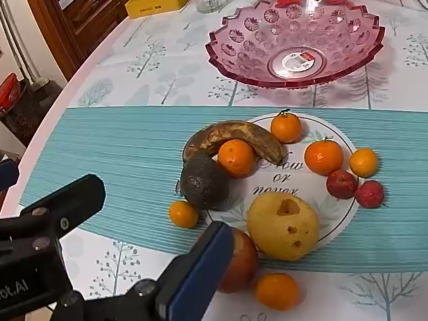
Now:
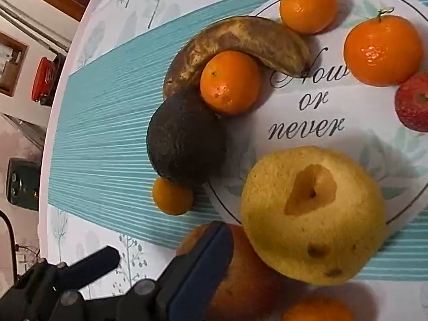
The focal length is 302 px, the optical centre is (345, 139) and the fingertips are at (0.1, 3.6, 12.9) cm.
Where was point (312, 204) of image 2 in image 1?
[289, 213]
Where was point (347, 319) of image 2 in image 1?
[294, 284]
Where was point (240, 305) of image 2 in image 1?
[238, 267]
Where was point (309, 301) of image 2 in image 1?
[274, 274]
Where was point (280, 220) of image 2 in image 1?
[274, 217]
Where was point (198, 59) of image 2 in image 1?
[215, 139]
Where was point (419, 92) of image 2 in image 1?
[340, 176]
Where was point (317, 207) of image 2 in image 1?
[291, 215]
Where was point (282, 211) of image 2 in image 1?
[275, 213]
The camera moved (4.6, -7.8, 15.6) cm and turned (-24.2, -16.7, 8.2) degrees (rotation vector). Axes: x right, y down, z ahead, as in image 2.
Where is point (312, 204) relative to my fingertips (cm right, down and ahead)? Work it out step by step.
Same point in image 1: (289, 213)
Lens distortion: small
With the camera's turn undone = (289, 213) rotated by (24.2, 16.7, -8.2) degrees = (381, 84)
Disparity in y = 84 - 204 = -120 px
Pixels from centre = 84 - 139 = -55 px
Depth = (focal length * move down - pixels from centre * move ahead) / disparity = (302 * (-7.8) - (-55) * 15.6) / (-120) = (-2355.6 - (-858)) / (-120) = -1497.6 / (-120) = 12.5 cm
Right of the camera = (x - centre x) * depth / focal length = (312 - 345) * 12.5 / 302 = -1.4 cm
Down from the camera = (y - centre y) * depth / focal length = (204 - 139) * 12.5 / 302 = 2.7 cm
From the fingertips = (right, down, depth) - fingertips = (-1.4, 2.7, 12.5) - (0.1, 3.6, 12.9) = (-1.5, -0.9, -0.4) cm
Would closing now pinch that exact spot? yes
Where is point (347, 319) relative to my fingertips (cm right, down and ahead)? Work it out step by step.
Same point in image 1: (294, 284)
Lens distortion: noticeable, but triangulation still works here
With the camera's turn undone = (294, 284) rotated by (24.2, 16.7, -8.2) degrees = (395, 145)
Disparity in y = 145 - 319 = -174 px
Pixels from centre = 145 - 139 = 6 px
Depth = (focal length * move down - pixels from centre * move ahead) / disparity = (302 * (-7.8) - 6 * 15.6) / (-174) = (-2355.6 - 93.6) / (-174) = -2449.2 / (-174) = 14.1 cm
Right of the camera ≈ 0.1 cm
Down from the camera ≈ 9.6 cm
From the fingertips = (right, down, depth) - fingertips = (0.1, 9.6, 14.1) - (0.1, 3.6, 12.9) = (0.0, 6.0, 1.2) cm
Would closing now pinch that exact spot? no
